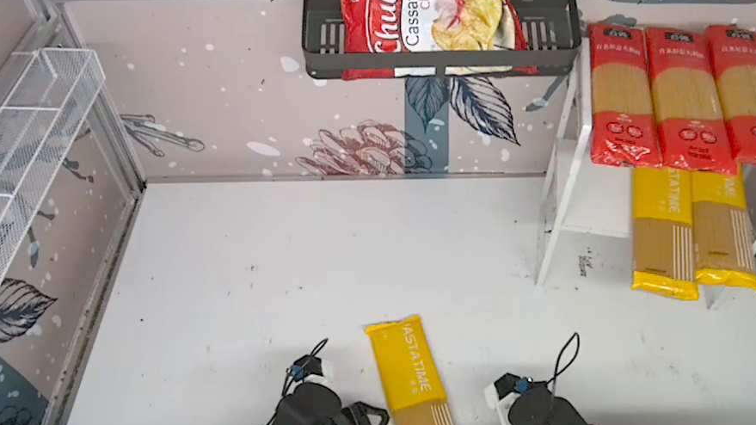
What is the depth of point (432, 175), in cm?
127.5
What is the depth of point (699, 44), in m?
0.921
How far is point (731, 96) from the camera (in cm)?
84.4
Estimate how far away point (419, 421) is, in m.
0.894
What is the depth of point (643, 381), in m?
0.978
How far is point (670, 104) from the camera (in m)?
0.827
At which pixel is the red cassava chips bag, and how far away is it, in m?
(455, 2), 0.886 m
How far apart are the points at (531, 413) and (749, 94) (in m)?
0.532
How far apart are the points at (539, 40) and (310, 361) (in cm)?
58.5
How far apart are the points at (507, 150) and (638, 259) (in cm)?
43.0
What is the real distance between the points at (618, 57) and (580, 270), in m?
0.374
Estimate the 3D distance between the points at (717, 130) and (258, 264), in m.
0.749
